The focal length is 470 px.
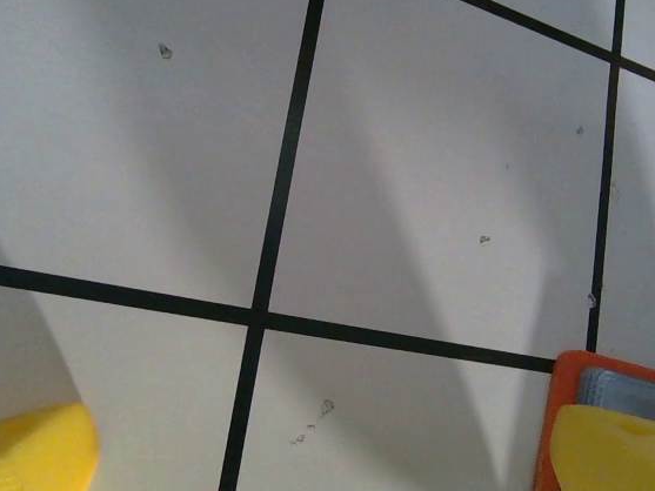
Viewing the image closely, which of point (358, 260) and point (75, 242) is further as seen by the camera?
point (358, 260)

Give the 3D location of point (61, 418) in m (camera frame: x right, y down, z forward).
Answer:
(-0.048, 0.031, 0.081)

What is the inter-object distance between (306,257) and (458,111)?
61mm

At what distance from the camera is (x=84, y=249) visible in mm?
96

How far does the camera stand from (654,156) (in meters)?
0.155

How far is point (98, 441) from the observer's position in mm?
93

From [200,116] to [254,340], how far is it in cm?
5.3

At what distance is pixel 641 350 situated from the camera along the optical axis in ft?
0.474

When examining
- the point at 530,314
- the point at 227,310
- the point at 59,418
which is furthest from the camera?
the point at 530,314

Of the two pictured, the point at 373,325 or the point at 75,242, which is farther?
the point at 373,325

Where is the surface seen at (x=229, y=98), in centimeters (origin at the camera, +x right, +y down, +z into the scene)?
(-2.3, -3.5, 11.0)

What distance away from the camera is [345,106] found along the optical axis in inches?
4.70

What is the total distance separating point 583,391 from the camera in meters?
0.131

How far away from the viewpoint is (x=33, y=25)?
9.7 centimetres

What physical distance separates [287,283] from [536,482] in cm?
8.9

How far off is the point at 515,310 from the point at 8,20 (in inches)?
5.52

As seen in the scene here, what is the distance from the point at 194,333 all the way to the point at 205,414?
0.018 m

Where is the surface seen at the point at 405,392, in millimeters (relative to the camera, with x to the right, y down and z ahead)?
(20, 37, 117)

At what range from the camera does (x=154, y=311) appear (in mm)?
99

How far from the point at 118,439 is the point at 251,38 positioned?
0.316ft

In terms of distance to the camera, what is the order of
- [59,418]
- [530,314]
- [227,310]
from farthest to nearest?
1. [530,314]
2. [227,310]
3. [59,418]

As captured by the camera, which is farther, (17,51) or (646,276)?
(646,276)

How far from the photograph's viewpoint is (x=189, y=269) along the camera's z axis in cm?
10.3
